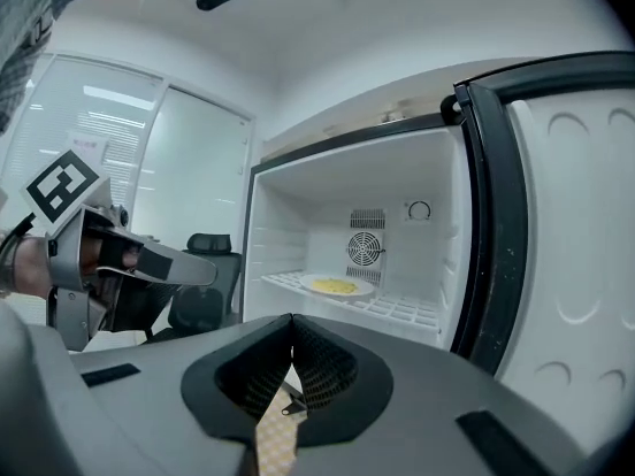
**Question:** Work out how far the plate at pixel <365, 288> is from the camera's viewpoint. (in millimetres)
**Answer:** 318 millimetres

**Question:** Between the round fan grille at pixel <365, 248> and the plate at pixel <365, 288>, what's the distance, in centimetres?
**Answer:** 10.8 centimetres

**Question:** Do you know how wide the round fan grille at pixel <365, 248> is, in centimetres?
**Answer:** 8.0 centimetres

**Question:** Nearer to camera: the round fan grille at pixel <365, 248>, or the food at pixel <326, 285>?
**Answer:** the food

